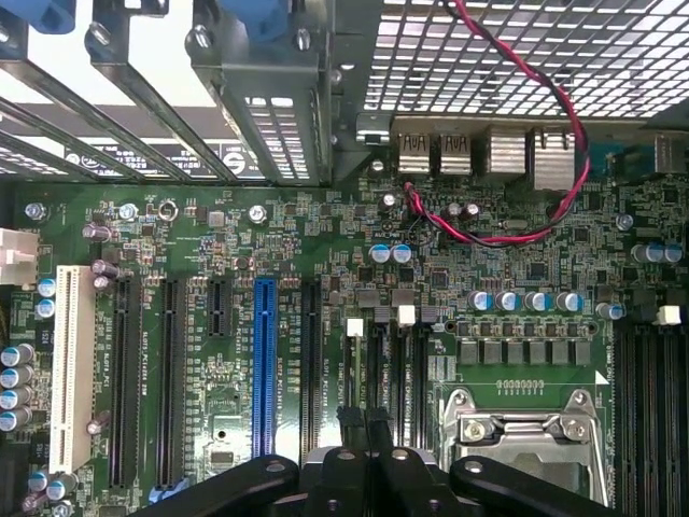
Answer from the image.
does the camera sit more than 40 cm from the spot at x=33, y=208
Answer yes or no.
No.
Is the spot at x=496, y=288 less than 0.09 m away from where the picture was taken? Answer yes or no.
No.
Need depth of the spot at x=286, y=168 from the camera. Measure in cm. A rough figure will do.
16 cm.
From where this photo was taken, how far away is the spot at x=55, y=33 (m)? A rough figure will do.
0.08 m.
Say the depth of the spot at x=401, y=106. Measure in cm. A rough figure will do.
15 cm.
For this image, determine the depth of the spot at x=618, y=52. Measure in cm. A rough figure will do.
11 cm.
